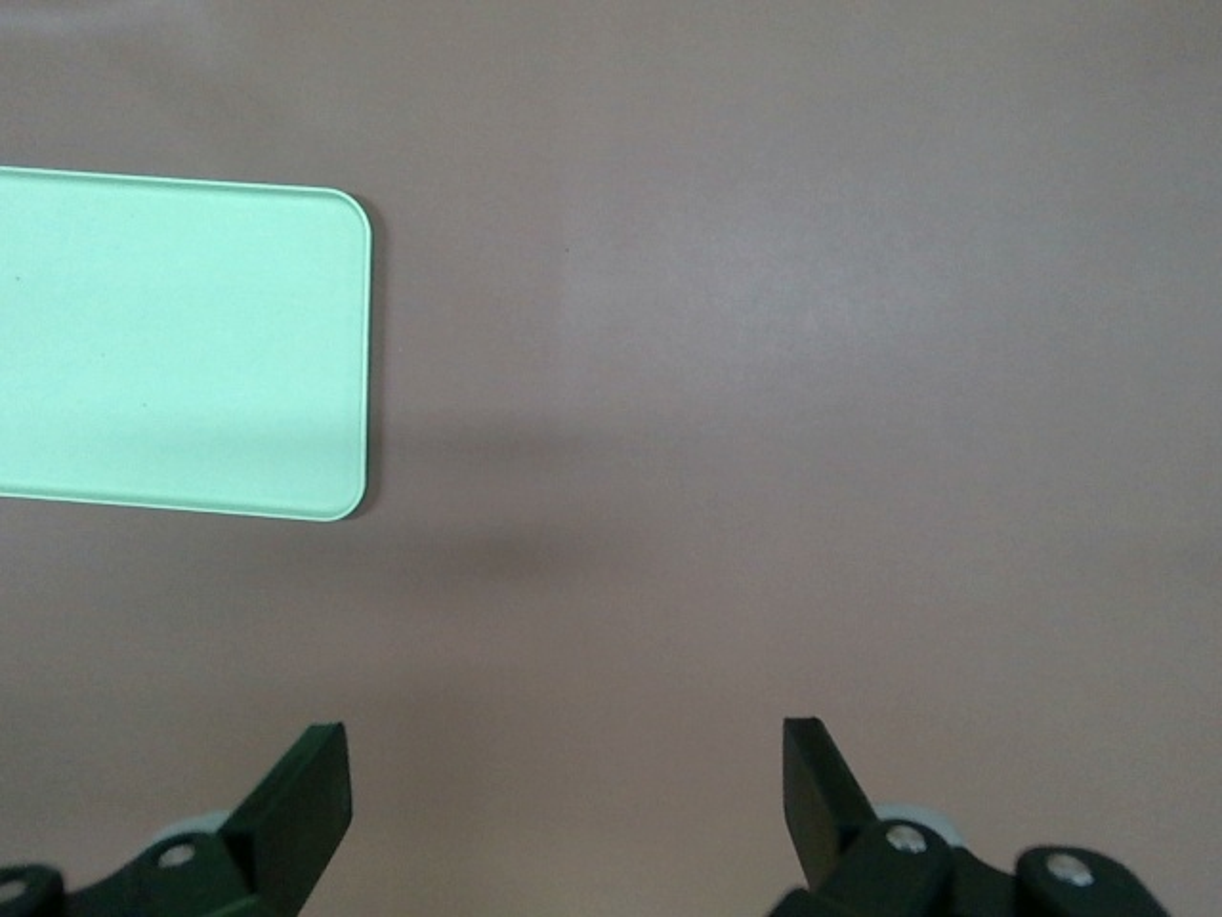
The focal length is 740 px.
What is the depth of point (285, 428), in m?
0.607
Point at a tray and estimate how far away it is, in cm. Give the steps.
Position in the image: (184, 319)
Endpoints: (170, 506), (192, 180)
Size in the image = sqrt((192 - 170)**2 + (506 - 180)**2) = 327 px
Physical size ~ 26.7 cm
Depth = focal length * physical size / size in the image = 740 * 26.7 / 327 = 60.4 cm
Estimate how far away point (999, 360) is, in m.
0.579
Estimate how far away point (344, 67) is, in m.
0.567
